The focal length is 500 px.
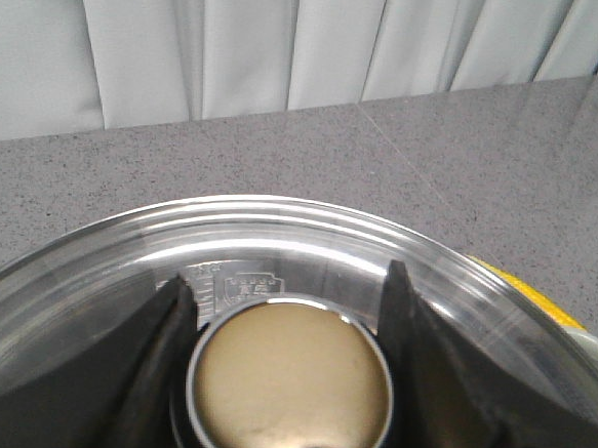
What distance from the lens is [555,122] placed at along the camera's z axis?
0.596 m

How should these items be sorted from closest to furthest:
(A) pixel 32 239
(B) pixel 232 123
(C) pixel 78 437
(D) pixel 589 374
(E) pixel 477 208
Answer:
(C) pixel 78 437 → (D) pixel 589 374 → (A) pixel 32 239 → (E) pixel 477 208 → (B) pixel 232 123

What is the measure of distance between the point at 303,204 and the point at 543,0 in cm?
52.6

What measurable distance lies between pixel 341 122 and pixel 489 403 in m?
0.486

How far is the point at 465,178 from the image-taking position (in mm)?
491

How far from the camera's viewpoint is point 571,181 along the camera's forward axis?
0.507 meters

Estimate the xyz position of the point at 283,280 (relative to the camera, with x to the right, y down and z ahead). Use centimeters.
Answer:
(-0.6, 2.3, 21.0)

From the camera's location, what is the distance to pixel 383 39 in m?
0.533

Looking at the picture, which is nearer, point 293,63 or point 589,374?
point 589,374

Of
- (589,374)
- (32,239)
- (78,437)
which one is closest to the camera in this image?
(78,437)

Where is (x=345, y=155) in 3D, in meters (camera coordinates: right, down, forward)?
(0.046, -0.068, 0.497)

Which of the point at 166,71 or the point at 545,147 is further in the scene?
the point at 545,147

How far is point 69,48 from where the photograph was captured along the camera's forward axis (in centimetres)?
41.4

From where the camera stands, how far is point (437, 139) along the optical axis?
537 mm

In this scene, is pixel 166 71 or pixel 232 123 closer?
pixel 166 71

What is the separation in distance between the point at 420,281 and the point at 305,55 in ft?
1.205

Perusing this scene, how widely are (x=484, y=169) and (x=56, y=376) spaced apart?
1.604 ft

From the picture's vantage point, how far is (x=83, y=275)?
18.6cm

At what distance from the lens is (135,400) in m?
0.081

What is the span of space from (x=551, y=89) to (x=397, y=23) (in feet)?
0.870

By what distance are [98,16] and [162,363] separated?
385mm

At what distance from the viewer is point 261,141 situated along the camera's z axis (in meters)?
0.495

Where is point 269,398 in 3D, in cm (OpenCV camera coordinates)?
(-0.5, 3.2, 9.3)
